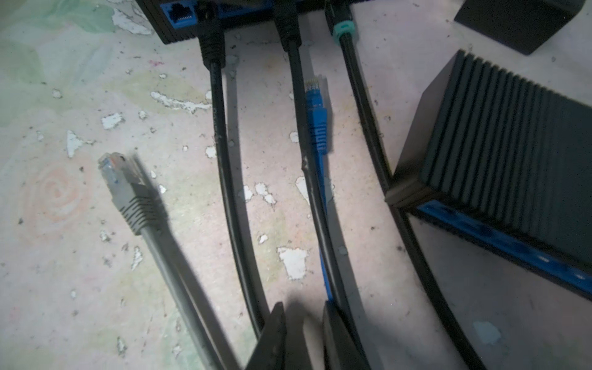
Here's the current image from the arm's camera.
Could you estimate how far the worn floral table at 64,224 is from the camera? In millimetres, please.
Its depth is about 111 mm.
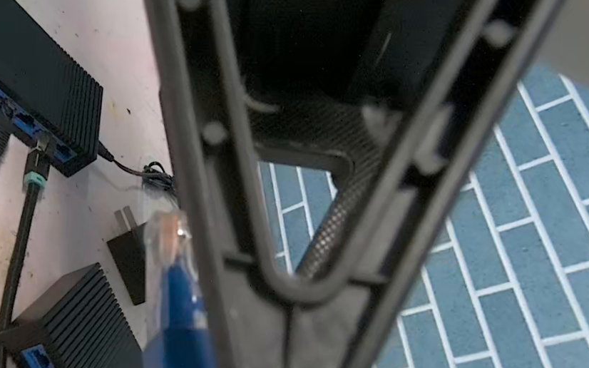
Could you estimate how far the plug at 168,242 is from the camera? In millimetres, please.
Its depth is about 82 mm.
